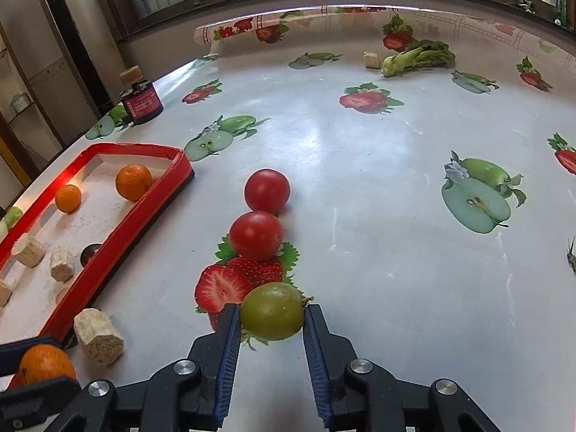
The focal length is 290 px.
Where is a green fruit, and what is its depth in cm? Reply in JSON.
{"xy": [271, 309], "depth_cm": 11.3}
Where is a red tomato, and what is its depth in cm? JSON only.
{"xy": [255, 235], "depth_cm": 17.3}
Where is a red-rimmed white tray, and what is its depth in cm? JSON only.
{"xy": [109, 221], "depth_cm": 25.2}
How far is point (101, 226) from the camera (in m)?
0.250
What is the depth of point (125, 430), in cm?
6.4
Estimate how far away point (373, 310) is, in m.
0.150
